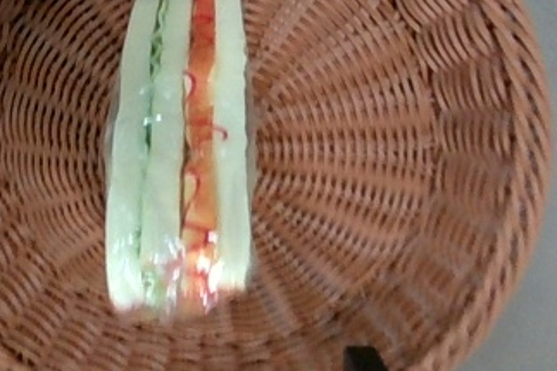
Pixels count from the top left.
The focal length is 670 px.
L/R offset to the basket at (340, 119) from the tips?
Right: 64 millimeters.
How far left or right, up or down, and forward or back must the fingertips move to reach the sandwich at (180, 145)?
Left: 6 millimeters, then up: 35 millimeters, then forward: 87 millimeters.
Along the tool's pointing axis, how far past the tip is the basket at (340, 119)?
159 millimeters.
